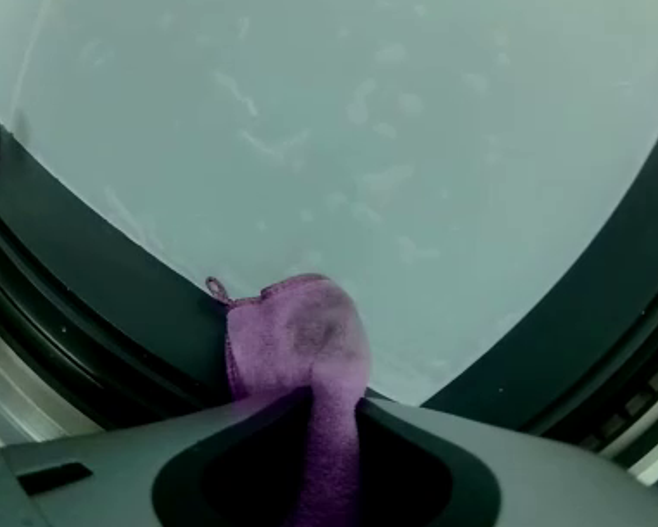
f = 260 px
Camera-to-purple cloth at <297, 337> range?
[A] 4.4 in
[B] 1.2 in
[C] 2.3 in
A
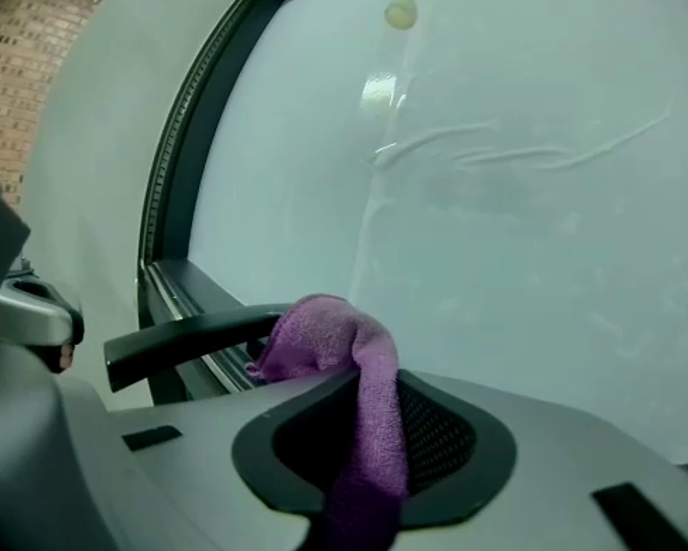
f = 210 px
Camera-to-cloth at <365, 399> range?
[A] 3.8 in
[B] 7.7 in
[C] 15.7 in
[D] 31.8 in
A
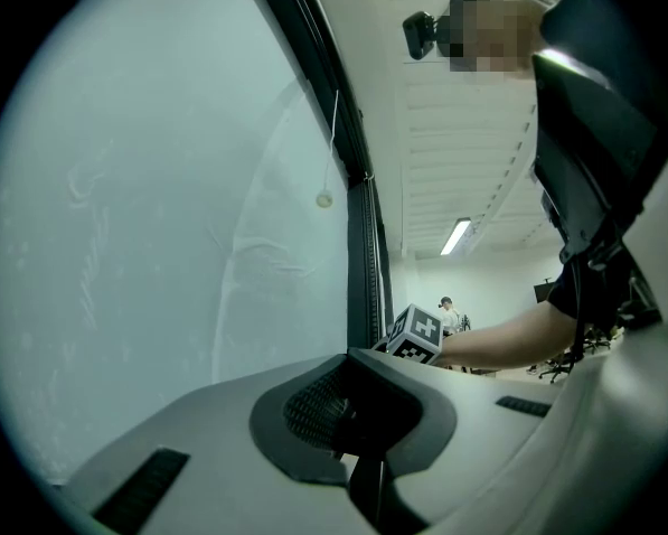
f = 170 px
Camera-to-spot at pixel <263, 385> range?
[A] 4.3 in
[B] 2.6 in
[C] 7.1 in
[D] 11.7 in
B
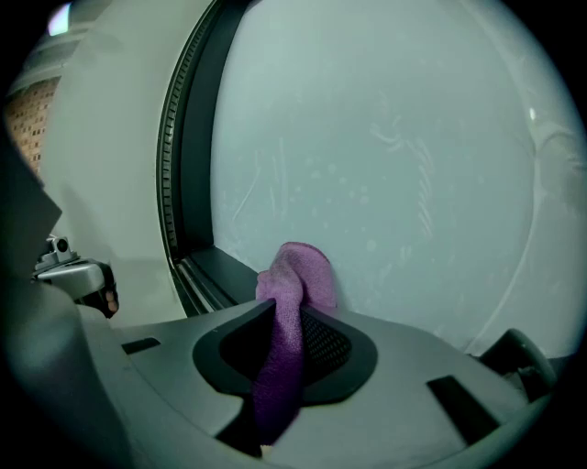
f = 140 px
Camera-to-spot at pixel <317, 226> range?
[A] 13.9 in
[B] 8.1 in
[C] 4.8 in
C
